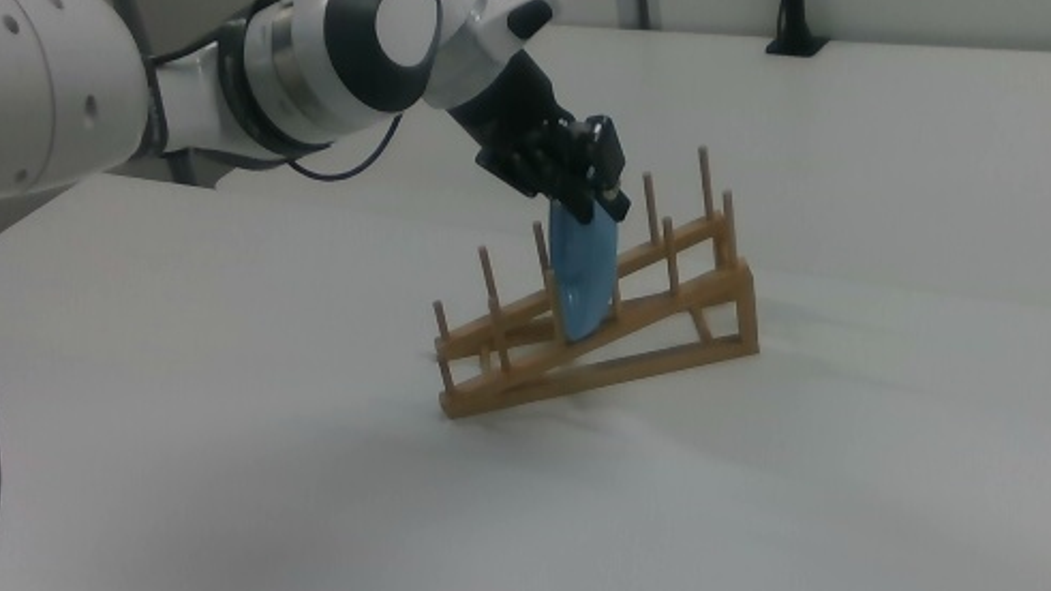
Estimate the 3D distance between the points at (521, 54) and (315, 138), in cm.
17.8
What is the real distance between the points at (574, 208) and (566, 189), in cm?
1.8
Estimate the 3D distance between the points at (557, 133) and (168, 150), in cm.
29.0
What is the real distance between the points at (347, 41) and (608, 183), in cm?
27.3
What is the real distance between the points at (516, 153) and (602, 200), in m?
0.080
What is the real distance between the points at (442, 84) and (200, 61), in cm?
16.6
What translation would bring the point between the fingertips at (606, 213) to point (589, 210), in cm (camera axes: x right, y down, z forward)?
-1.4, -0.3, 1.1
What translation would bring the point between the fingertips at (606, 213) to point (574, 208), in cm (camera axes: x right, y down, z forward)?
-2.7, -0.3, -0.3
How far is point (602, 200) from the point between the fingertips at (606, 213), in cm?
3.9
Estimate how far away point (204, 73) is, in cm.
85.8
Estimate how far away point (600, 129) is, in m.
0.980
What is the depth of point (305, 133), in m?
0.861
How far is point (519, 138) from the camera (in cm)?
97.5
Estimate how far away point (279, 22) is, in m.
0.830
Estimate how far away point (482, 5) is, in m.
0.923
